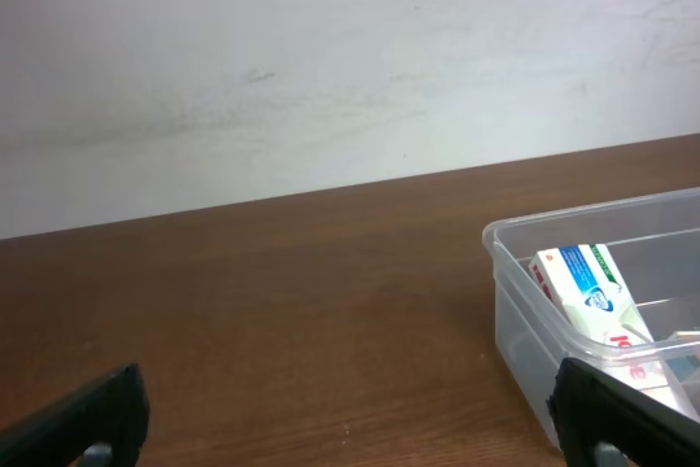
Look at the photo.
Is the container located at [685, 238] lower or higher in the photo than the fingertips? higher
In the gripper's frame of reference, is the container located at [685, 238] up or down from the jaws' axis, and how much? down 70 mm
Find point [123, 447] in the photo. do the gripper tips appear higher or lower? higher
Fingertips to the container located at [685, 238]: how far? about 338 mm
